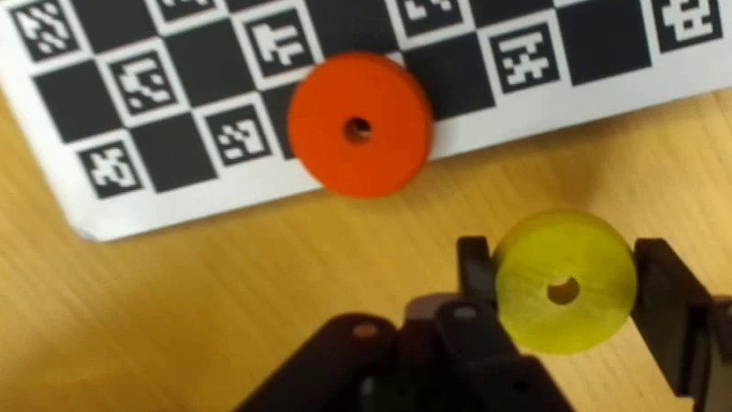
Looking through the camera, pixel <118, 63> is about 0.187 metres away.
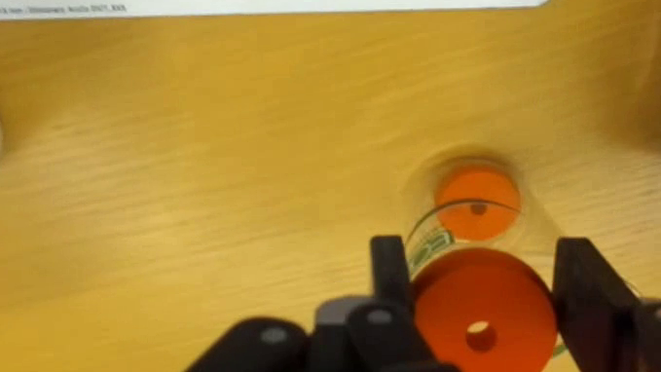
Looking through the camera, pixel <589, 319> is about 0.144 metres away.
